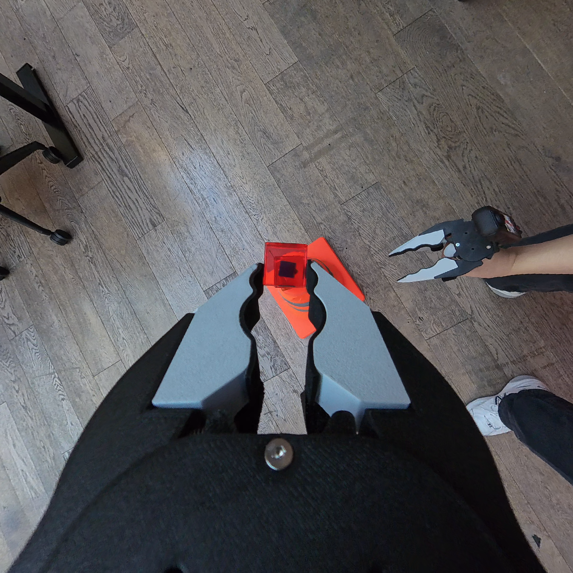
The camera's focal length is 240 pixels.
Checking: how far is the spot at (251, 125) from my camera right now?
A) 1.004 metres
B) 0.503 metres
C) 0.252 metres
A
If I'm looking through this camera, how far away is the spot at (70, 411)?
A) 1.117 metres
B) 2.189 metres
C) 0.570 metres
A
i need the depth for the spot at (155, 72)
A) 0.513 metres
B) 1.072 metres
B
